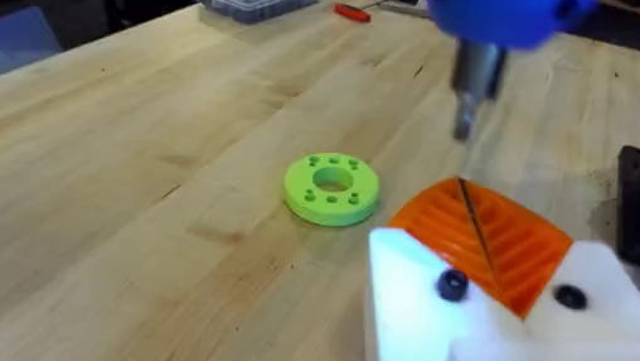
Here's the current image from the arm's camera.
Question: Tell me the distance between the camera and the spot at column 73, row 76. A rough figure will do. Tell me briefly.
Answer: It's 585 millimetres away.

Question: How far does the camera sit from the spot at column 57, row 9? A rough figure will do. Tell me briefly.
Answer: The spot at column 57, row 9 sits about 2944 millimetres away.

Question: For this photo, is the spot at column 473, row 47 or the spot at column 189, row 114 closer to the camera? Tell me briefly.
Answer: I'd say the spot at column 473, row 47.

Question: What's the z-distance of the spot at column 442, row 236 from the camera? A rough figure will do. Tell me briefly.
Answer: 126 millimetres, roughly.

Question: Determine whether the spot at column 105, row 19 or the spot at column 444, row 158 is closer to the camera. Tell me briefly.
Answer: The spot at column 444, row 158 is nearer.

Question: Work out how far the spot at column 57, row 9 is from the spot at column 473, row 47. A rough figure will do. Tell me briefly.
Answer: Best guess: 3450 millimetres.

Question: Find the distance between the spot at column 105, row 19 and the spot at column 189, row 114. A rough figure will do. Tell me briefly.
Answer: Around 2765 millimetres.

